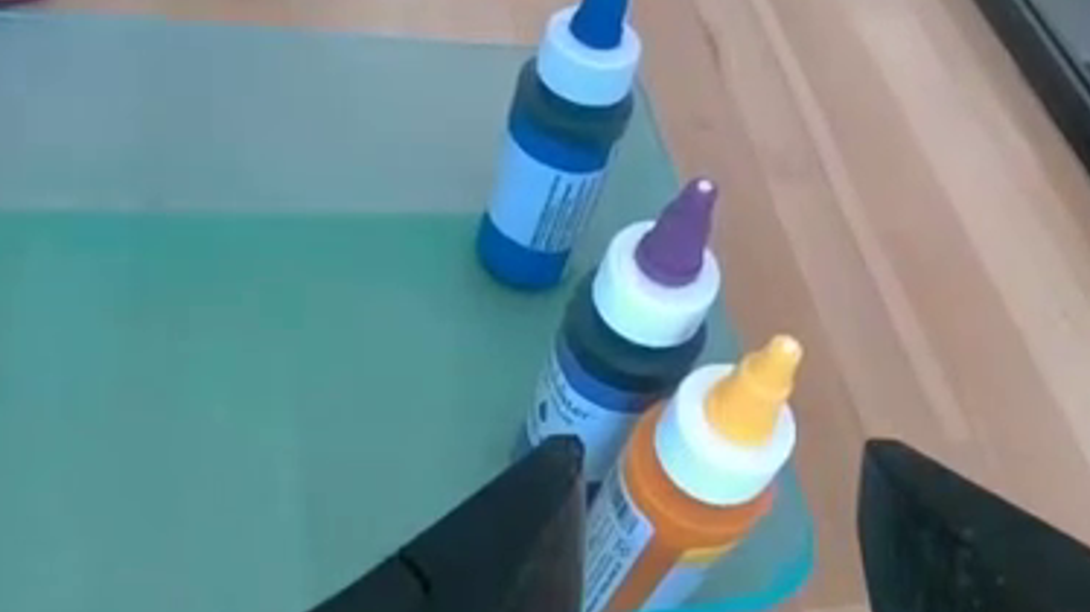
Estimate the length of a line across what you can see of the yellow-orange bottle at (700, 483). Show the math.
True size: about 3.2 cm
Endpoints: (628, 445), (759, 515)
Size in the image = sqrt((759 - 628)^2 + (515 - 445)^2) = 149 px
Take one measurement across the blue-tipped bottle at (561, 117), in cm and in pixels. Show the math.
True size: about 3.2 cm
Endpoints: (514, 104), (621, 134)
Size in the image = sqrt((621 - 514)^2 + (134 - 104)^2) = 111 px
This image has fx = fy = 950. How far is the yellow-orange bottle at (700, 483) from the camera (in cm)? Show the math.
Distance from the camera = focal length * true size / size in the image = 950 * 3.2 / 149 = 20.4 cm
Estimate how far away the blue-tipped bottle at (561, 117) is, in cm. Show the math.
Distance from the camera = focal length * true size / size in the image = 950 * 3.2 / 111 = 27.4 cm
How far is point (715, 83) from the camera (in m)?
0.432
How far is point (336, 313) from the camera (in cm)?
30.0
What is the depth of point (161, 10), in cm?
35.5
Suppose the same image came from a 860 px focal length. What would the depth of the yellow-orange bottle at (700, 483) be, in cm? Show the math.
Distance from the camera = focal length * true size / size in the image = 860 * 3.2 / 149 = 18.5 cm
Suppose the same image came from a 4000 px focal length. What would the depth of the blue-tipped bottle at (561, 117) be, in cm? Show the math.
Distance from the camera = focal length * true size / size in the image = 4000 * 3.2 / 111 = 115.3 cm
